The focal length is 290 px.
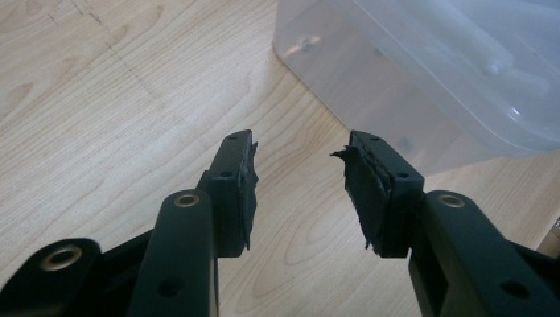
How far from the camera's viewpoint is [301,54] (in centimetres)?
21.7

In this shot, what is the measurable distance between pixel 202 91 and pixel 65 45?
0.115m

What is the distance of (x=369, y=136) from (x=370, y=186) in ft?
0.073

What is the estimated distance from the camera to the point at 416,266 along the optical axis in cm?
7.6

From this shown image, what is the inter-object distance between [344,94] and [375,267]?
0.128 metres

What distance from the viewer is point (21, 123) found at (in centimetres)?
20.7

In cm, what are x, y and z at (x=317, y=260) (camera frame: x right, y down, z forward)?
(2.7, 7.3, 20.4)

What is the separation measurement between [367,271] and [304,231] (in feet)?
0.176

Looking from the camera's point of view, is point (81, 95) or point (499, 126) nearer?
point (499, 126)

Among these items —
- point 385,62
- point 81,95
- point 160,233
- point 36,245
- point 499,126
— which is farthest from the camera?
point 81,95

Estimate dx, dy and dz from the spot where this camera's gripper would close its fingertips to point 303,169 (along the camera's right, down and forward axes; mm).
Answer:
(13, 13, 113)

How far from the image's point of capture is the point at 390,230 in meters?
0.081

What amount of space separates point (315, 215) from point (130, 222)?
131mm

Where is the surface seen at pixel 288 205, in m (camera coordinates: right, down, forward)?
(0.006, 0.035, 0.212)

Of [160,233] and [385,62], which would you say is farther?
[385,62]

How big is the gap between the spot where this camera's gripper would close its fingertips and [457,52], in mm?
82

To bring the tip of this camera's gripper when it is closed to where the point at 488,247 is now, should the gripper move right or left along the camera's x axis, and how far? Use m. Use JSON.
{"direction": "right", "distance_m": 0.038}

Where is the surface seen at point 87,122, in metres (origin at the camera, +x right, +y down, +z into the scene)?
(-0.144, -0.027, 0.213)

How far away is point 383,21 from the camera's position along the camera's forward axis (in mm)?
137

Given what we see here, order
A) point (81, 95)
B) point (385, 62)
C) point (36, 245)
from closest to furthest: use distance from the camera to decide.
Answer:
1. point (385, 62)
2. point (36, 245)
3. point (81, 95)

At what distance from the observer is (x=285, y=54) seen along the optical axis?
23.2 cm

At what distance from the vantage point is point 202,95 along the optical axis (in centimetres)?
22.7

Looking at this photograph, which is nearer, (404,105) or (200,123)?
(404,105)

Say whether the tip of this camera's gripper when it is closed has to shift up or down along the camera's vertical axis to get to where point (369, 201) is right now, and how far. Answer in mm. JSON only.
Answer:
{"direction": "down", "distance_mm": 18}

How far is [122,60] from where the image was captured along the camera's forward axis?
228 millimetres

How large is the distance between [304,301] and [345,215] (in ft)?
0.219

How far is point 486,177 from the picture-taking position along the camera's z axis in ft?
0.779
